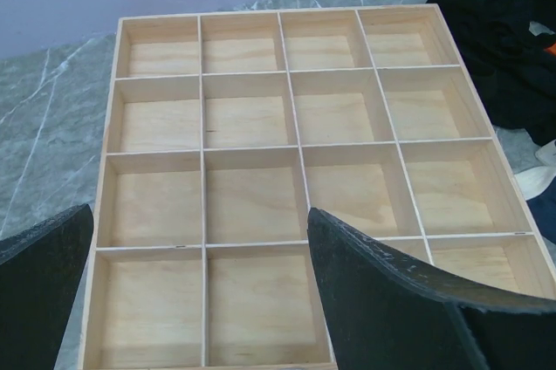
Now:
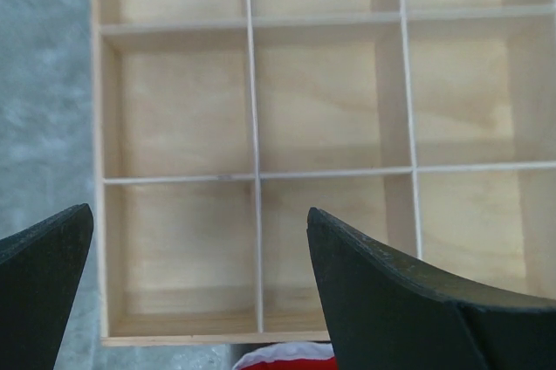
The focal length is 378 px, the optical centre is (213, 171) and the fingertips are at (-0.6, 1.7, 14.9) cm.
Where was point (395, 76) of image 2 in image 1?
[304, 185]
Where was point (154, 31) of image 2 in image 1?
[142, 155]
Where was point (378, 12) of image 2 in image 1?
[290, 145]
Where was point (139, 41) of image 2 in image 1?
[131, 163]
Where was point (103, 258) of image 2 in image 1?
[86, 317]
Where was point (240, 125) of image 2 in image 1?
[198, 219]
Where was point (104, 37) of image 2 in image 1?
[108, 157]
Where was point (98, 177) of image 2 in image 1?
[92, 246]
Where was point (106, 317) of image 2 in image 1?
[83, 356]
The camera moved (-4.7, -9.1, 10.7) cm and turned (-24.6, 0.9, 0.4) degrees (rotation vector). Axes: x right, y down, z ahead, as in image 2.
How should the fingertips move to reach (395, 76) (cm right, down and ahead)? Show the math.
Match in image 1: (304, 185)
Lens distortion: small
With the camera's turn undone = (304, 185) rotated by (24.6, -0.9, -0.4) degrees = (304, 14)
Disparity in x = 304 - 395 = -91 px
Pixels from centre = 304 - 213 = 91 px
Depth = (focal length · move right - pixels from centre · move ahead) / disparity = (378 · (-4.7) - 91 · 10.7) / (-91) = (-1776.6 - 973.7) / (-91) = -2750.3 / (-91) = 30.2 cm
Right of the camera ≈ 14.7 cm
Down from the camera ≈ -7.7 cm
From the fingertips = (right, down, depth) - fingertips = (14.7, -7.7, 30.2) - (-0.6, 1.7, 14.9) = (15.3, -9.4, 15.3) cm
If I closed now, would that point be between the fingertips? no
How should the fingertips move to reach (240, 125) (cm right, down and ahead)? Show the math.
Match in image 1: (198, 219)
Lens distortion: small
With the camera's turn undone = (198, 219) rotated by (24.6, -0.9, -0.4) degrees = (191, 53)
Disparity in y = 53 - 125 = -72 px
Pixels from centre = 53 - 171 = -118 px
Depth = (focal length · move down - pixels from centre · move ahead) / disparity = (378 · (-9.1) - (-118) · 10.7) / (-72) = (-3439.8 - (-1262.6)) / (-72) = -2177.2 / (-72) = 30.2 cm
Right of the camera = (x - centre x) · depth / focal length = (240 - 213) · 30.2 / 378 = 2.2 cm
Down from the camera = (y - centre y) · depth / focal length = (125 - 171) · 30.2 / 378 = -3.7 cm
From the fingertips = (right, down, depth) - fingertips = (2.2, -3.7, 30.2) - (-0.6, 1.7, 14.9) = (2.8, -5.4, 15.3) cm
If I closed now, would that point be between the fingertips? no
